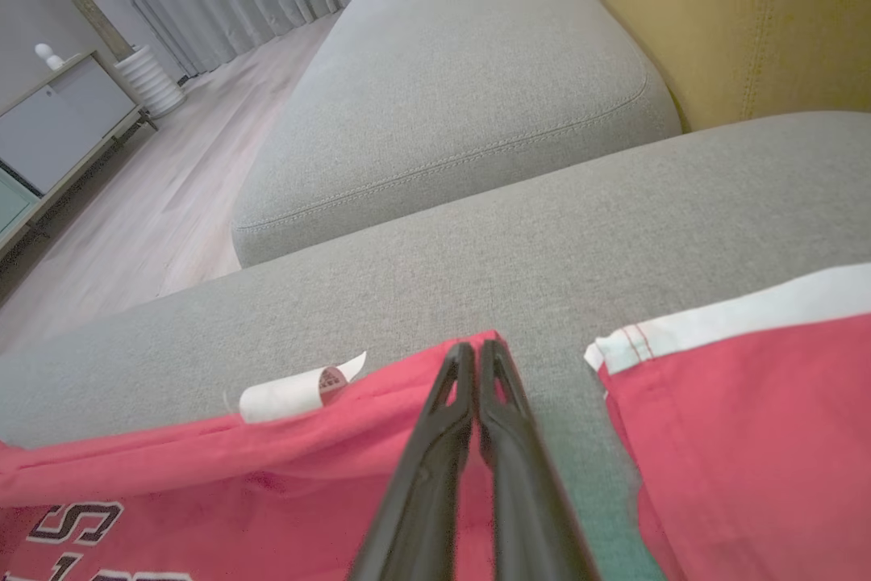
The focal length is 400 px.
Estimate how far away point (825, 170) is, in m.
0.22
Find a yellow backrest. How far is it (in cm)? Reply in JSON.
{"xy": [756, 57], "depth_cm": 32.0}
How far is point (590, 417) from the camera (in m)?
0.16
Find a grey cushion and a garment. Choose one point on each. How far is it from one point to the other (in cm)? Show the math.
Grey cushion: at (458, 98), depth ≈ 43.6 cm
Garment: at (214, 499), depth ≈ 16.6 cm
Difference in the image plane ≈ 33.6 cm
Depth difference = 43.6 - 16.6 = 27.0 cm
Straight-line distance = √(difference in the image plane² + depth difference²) = √(33.6² + 27.0²) = 43.1 cm
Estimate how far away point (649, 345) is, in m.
0.14
